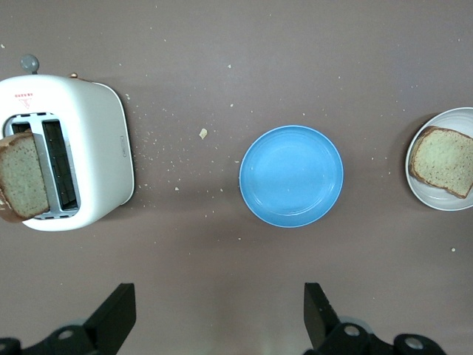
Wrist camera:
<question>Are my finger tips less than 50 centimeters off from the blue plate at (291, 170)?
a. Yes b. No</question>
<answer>a</answer>
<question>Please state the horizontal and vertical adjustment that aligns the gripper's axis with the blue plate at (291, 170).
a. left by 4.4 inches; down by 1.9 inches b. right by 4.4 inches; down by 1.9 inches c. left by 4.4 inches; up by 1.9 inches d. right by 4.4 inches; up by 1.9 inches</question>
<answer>d</answer>
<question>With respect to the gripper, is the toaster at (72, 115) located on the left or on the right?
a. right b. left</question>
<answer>b</answer>
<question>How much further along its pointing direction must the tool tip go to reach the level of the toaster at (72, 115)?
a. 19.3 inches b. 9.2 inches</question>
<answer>b</answer>
